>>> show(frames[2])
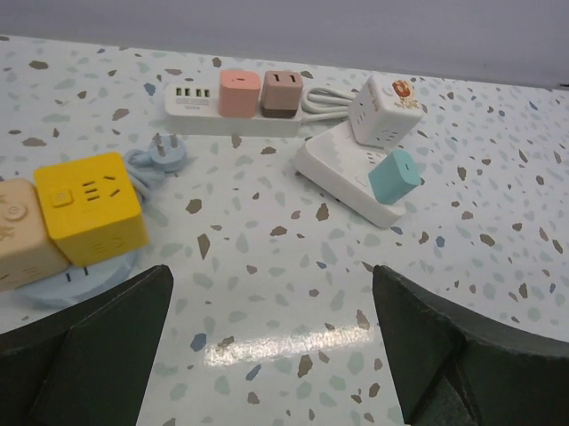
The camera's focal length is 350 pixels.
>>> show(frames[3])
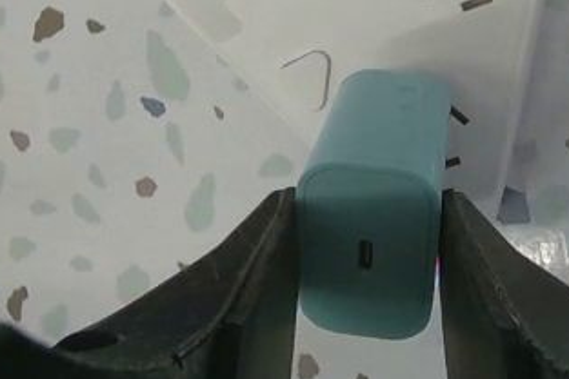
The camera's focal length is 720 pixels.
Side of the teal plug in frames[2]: right.
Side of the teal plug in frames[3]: right.
